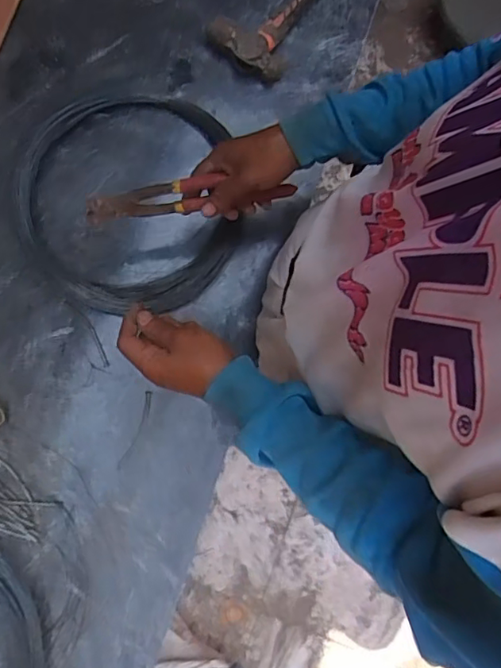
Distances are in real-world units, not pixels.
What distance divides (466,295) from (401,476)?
227 mm

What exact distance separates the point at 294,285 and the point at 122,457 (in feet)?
1.089

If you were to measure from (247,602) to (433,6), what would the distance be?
1714mm

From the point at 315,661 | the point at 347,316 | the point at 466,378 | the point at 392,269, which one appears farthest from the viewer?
the point at 315,661

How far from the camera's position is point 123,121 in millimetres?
687

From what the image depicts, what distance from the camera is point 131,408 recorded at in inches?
26.60

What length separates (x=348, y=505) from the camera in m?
0.462

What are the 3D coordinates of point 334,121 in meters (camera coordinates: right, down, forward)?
(0.077, -0.196, 0.492)

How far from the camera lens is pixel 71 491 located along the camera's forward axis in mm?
660

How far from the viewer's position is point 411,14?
1565 millimetres

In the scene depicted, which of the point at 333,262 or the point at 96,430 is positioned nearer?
the point at 333,262

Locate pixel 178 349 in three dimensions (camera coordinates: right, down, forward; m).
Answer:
(-0.066, 0.013, 0.500)

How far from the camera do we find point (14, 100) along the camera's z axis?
675mm

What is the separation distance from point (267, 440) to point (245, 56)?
0.494 m

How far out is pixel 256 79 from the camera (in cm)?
70.7

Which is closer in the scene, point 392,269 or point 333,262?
point 392,269

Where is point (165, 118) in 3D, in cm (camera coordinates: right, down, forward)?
(-11.3, -28.7, 69.6)

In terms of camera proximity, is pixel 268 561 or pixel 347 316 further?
pixel 268 561

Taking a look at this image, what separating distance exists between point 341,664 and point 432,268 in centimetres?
138.9

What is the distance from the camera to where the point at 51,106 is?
67.5 cm

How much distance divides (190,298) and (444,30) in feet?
4.691

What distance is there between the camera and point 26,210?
0.659 meters

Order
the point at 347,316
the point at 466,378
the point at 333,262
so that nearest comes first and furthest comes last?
the point at 466,378
the point at 347,316
the point at 333,262
